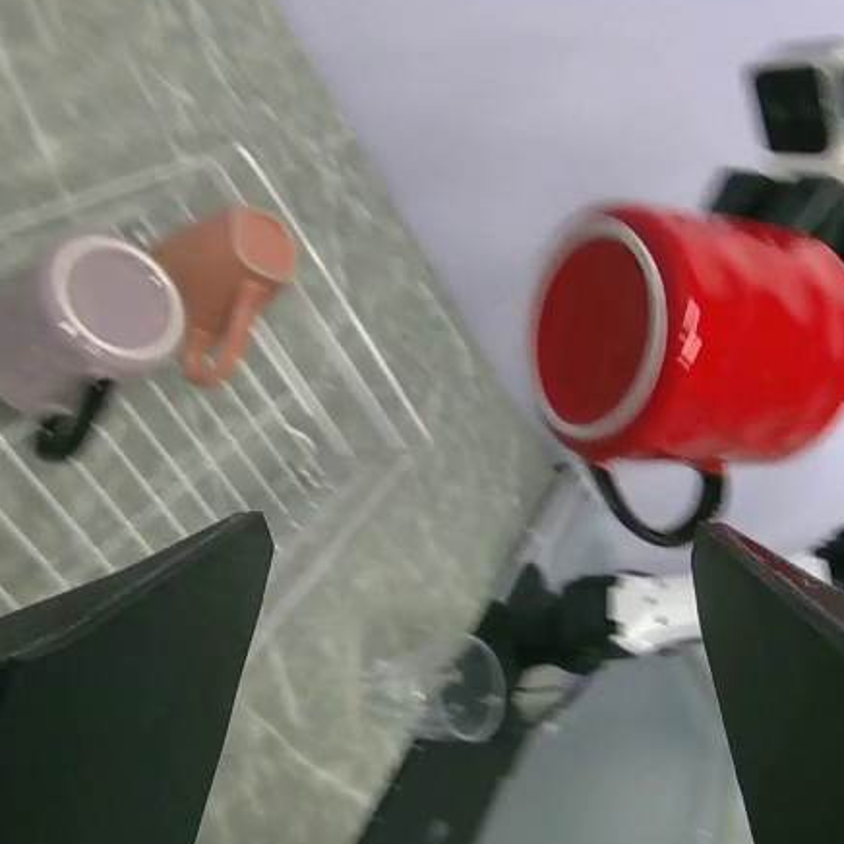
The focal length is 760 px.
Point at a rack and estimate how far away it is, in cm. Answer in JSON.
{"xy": [310, 434], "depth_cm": 67.7}
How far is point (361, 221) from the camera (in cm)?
82.3
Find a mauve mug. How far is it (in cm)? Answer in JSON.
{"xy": [88, 322], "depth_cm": 39.7}
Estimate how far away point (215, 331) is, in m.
0.505
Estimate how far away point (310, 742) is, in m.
0.586
